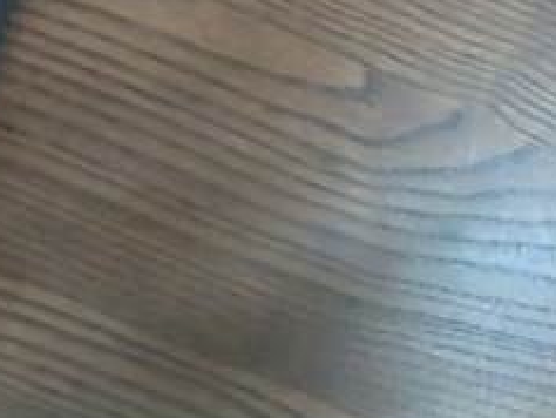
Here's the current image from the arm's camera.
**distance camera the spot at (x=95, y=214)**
Estimated at 295 mm.

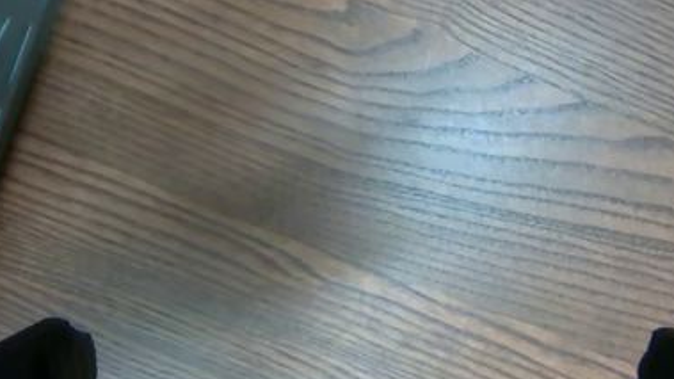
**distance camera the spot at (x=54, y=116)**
Estimated at 283 mm.

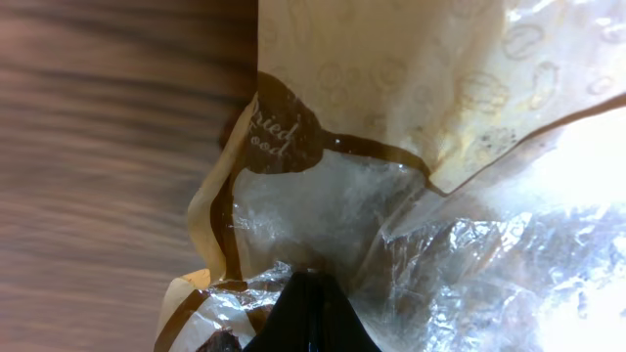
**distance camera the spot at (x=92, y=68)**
Estimated at 78 mm.

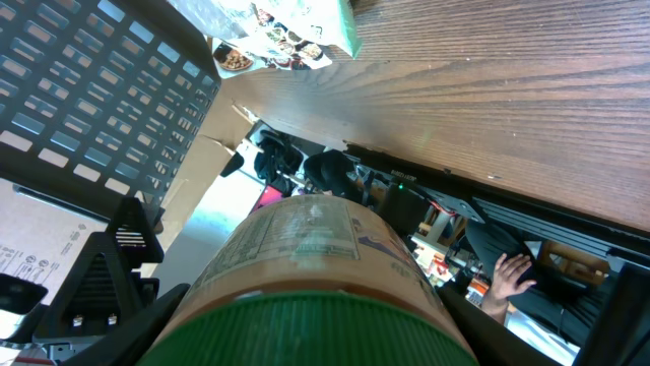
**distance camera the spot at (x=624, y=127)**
Estimated at 175 mm.

